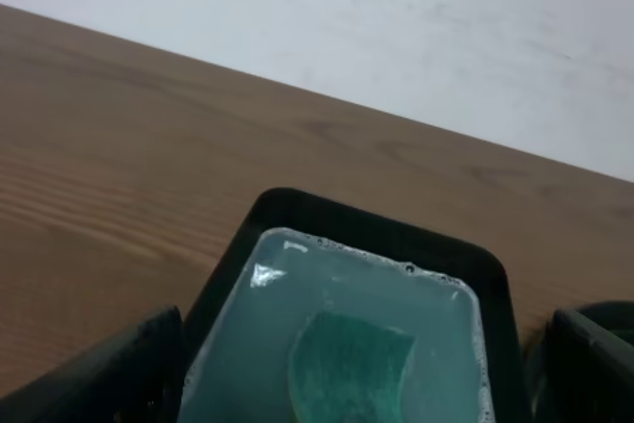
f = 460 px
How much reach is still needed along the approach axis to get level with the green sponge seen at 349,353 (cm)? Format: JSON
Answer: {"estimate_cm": 11.1}
